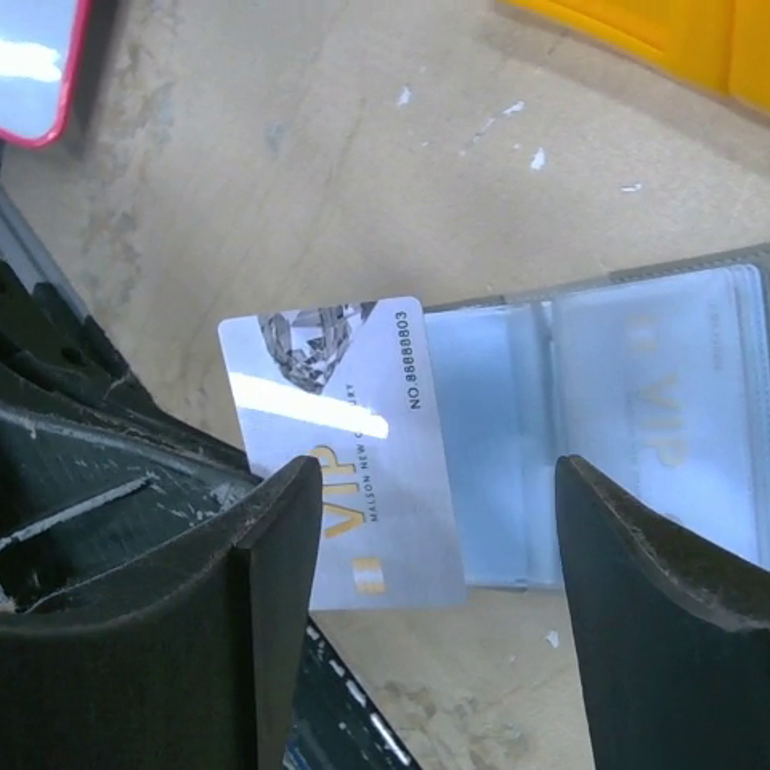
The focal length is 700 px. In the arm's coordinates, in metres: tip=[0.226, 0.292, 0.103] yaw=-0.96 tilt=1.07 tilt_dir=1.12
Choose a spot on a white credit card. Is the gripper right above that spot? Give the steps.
White credit card: at (329, 364)
Where the gripper would land: (612, 443)
Gap right in the picture ≈ -0.038 m
Gap up in the picture ≈ 0.022 m
Picture right, in the arm's axes = (cos(yaw), sin(yaw)) = (cos(-0.96), sin(-0.96)) = (0.574, -0.819)
Picture up, in the arm's axes = (-sin(yaw), cos(yaw)) = (0.819, 0.574)
Move = gap right × picture right + gap up × picture up = -0.038 × (0.574, -0.819) + 0.022 × (0.819, 0.574) = (-0.004, 0.044) m
Target = tip + move = (0.226, 0.292) + (-0.004, 0.044) = (0.222, 0.336) m
Length of the move = √((-0.004)² + 0.044²) = 0.044 m
Lined up (within 0.02 m)? 0.044 ≥ 0.02, so no
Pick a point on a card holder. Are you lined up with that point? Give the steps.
Card holder: at (650, 369)
Where the gripper would land: (612, 443)
Gap right in the picture ≈ 0.012 m
Gap up in the picture ≈ 0.021 m
Picture right, in the arm's axes = (cos(yaw), sin(yaw)) = (cos(-0.96), sin(-0.96)) = (0.574, -0.819)
Picture up, in the arm's axes = (-sin(yaw), cos(yaw)) = (0.819, 0.574)
Move = gap right × picture right + gap up × picture up = 0.012 × (0.574, -0.819) + 0.021 × (0.819, 0.574) = (0.024, 0.002) m
Target = tip + move = (0.226, 0.292) + (0.024, 0.002) = (0.250, 0.294) m
Length of the move = √(0.024² + 0.002²) = 0.024 m
Lined up (within 0.02 m)? 0.024 ≥ 0.02, so no
